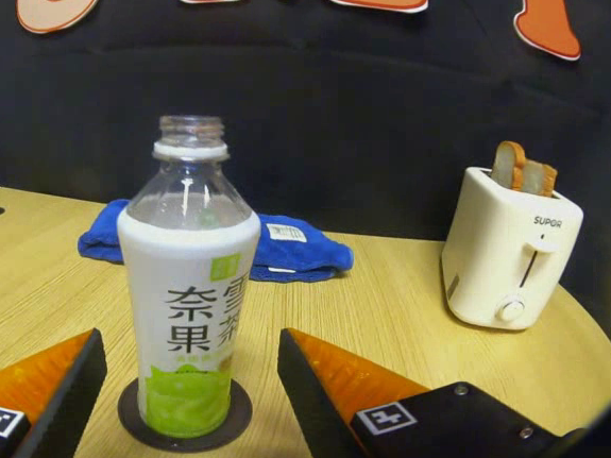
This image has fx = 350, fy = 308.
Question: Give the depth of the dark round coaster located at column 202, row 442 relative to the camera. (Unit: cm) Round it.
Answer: Looks like 15 cm.

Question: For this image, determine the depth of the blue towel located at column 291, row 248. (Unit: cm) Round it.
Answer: About 39 cm from the camera.

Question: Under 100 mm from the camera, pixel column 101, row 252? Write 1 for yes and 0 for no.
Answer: 0

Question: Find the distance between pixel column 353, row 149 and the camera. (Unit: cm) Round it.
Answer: The camera is 42 cm from pixel column 353, row 149.

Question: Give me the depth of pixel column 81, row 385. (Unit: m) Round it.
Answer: That's 0.09 m.

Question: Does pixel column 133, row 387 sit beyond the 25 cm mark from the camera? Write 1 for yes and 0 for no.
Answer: 0

